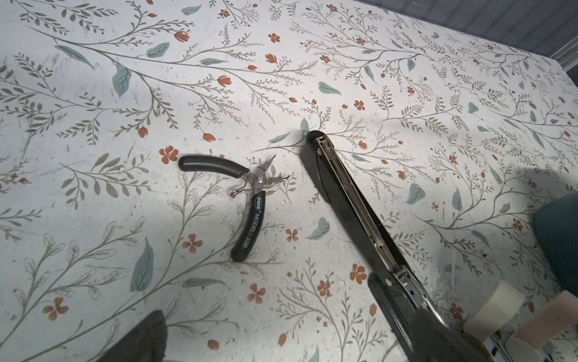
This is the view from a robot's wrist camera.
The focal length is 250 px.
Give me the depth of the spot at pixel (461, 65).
About 0.454 m
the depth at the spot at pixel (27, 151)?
About 0.192 m
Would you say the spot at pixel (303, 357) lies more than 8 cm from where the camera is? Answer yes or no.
Yes
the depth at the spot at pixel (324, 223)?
About 0.237 m
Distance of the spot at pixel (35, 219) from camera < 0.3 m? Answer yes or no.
Yes
